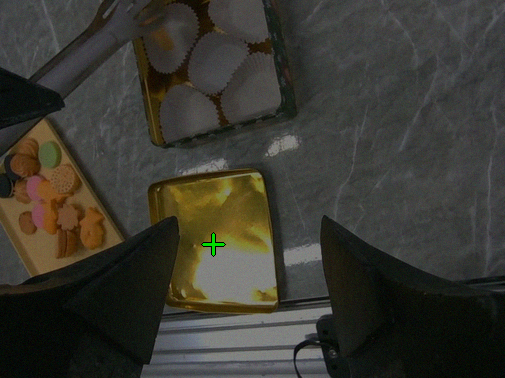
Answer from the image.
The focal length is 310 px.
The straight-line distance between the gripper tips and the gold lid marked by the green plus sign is 26.7 cm.
